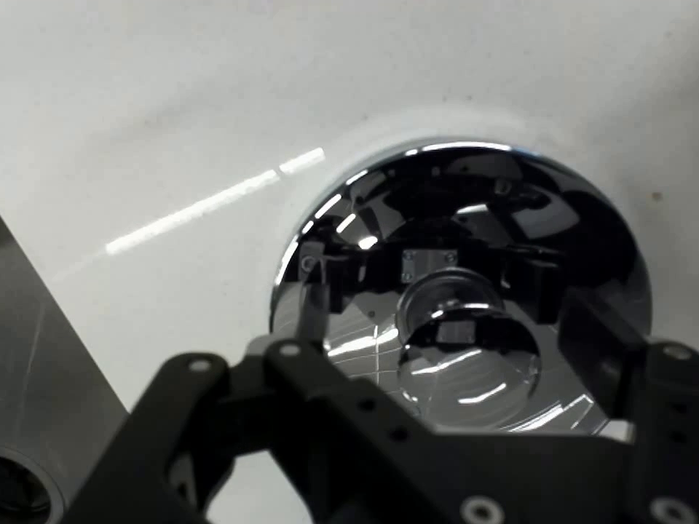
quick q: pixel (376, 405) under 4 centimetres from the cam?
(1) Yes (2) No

2

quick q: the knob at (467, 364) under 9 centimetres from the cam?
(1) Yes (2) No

2

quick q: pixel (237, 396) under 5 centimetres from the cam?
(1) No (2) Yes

1

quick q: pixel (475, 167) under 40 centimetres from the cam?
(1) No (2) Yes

2

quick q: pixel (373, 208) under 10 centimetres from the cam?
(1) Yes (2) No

2

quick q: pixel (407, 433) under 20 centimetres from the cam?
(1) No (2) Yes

2

